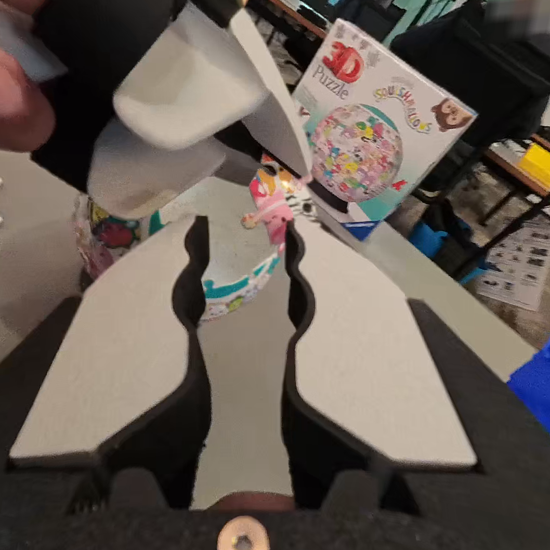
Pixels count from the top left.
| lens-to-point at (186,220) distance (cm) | 11.7 |
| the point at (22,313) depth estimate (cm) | 23.4 |
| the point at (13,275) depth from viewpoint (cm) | 24.8 |
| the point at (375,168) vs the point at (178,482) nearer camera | point at (178,482) |
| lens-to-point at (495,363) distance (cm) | 52.0 |
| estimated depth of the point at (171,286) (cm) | 9.3 |
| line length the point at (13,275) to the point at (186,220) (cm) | 19.0 |
